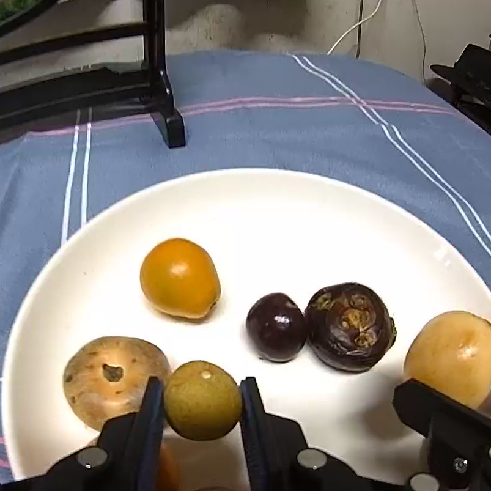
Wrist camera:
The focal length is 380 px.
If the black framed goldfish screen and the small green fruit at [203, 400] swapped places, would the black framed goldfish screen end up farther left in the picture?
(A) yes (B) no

(B) no

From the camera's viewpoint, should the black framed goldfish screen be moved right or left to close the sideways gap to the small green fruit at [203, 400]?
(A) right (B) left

(A) right

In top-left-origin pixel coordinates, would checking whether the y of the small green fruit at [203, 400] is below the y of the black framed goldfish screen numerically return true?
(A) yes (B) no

(B) no

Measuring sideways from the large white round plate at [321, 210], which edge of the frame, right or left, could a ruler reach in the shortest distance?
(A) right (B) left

(A) right

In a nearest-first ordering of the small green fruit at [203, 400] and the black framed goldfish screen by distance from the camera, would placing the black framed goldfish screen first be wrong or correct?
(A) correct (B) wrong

(B) wrong

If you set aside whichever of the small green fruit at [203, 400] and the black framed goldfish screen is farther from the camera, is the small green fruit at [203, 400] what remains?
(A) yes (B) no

(A) yes

